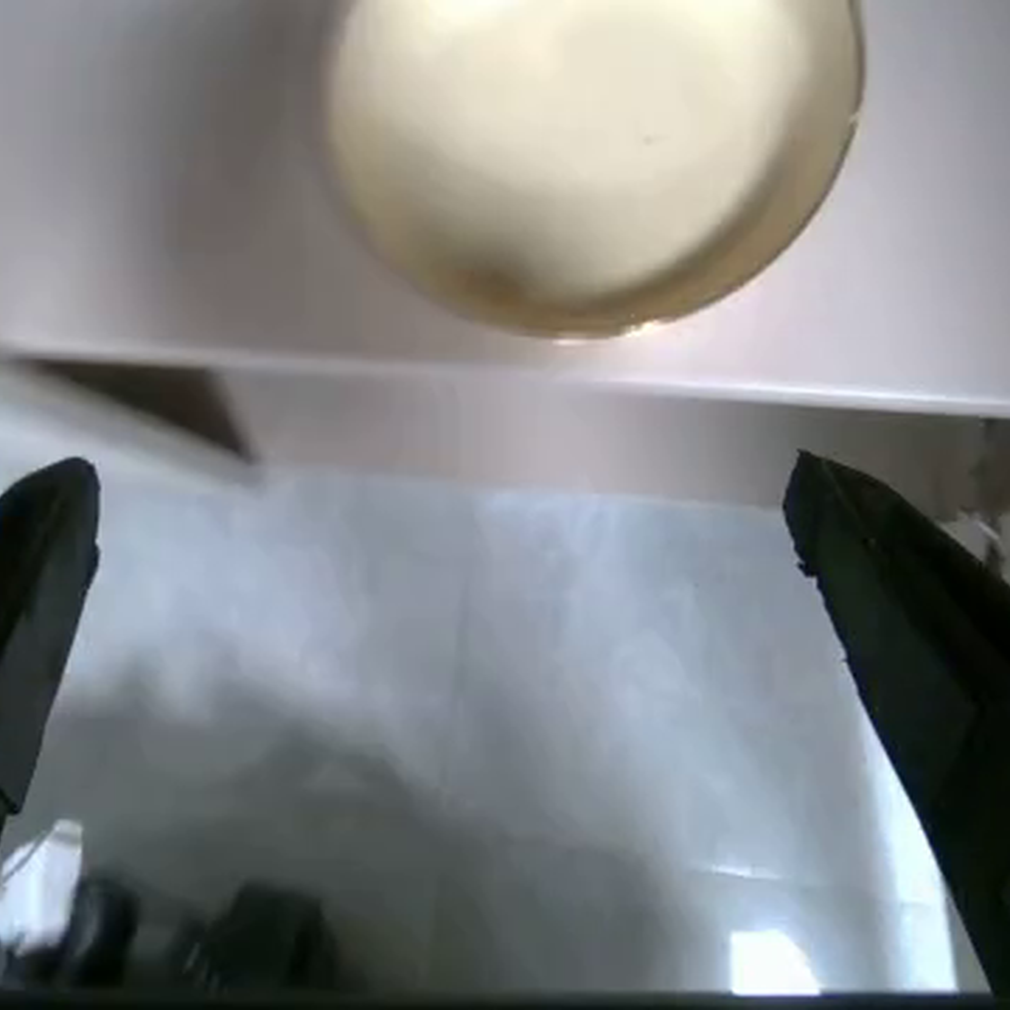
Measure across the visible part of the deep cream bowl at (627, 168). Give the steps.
Physical span ≈ 14.6 cm
Endpoints: (332, 168), (837, 168)
Span in pixels = 837 - 332 = 505 px
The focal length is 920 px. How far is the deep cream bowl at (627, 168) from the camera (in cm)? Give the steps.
Depth = focal length · physical span / span in pixels = 920 · 14.6 / 505 = 26.6 cm
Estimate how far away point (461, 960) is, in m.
0.642
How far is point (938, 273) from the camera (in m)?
0.249
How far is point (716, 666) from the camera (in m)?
0.612
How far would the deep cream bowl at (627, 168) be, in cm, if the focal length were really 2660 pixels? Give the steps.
Depth = focal length · physical span / span in pixels = 2660 · 14.6 / 505 = 76.9 cm
